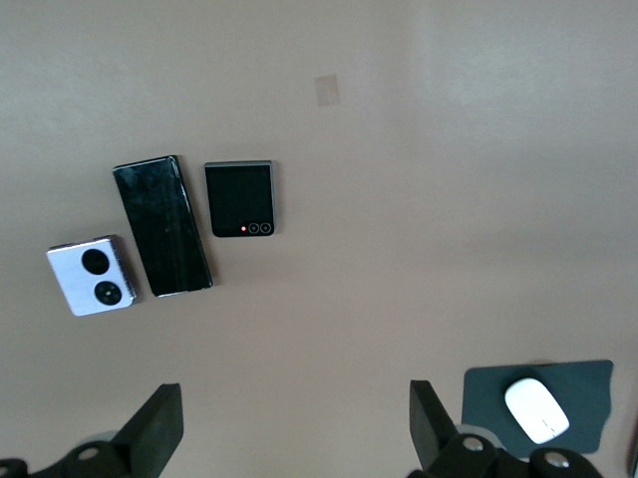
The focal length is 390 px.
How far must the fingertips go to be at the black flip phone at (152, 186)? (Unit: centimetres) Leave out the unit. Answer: 34.0
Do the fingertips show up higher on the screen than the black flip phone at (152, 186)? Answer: no
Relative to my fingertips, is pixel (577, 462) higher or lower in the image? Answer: lower
